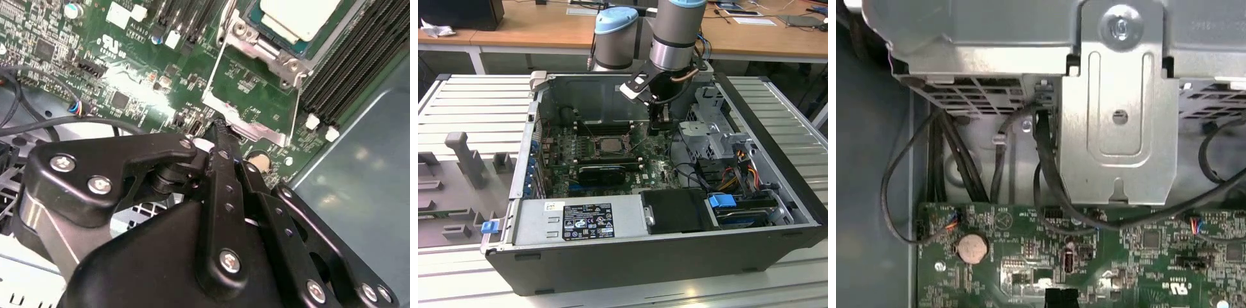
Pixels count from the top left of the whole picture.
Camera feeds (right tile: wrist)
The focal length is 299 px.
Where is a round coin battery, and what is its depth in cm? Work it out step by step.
Pixel: (971, 247)
Opposite edges: (961, 259), (983, 237)
Span in pixels = sqrt((983 - 961)^2 + (259 - 237)^2) = 31 px
Real span ≈ 2.1 cm
Distance = focal length * real span / span in pixels = 299 * 2.1 / 31 = 20.3 cm
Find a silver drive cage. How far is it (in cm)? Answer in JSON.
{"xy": [1116, 113], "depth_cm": 12.3}
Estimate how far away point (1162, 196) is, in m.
0.123
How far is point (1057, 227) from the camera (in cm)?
20.6
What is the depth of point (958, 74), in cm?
12.6
